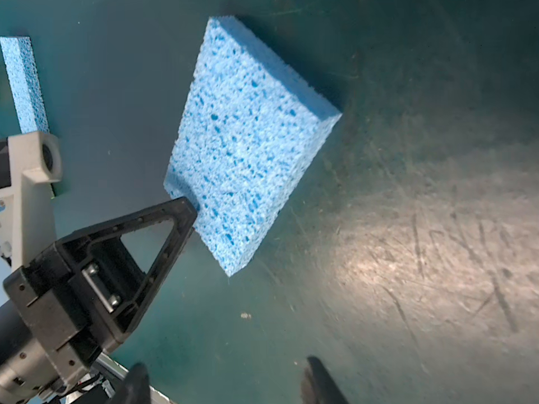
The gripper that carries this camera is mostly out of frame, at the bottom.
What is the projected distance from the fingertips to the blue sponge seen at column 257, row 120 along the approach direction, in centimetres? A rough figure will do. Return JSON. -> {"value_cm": 11}
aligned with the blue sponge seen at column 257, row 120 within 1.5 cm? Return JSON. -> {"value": false}
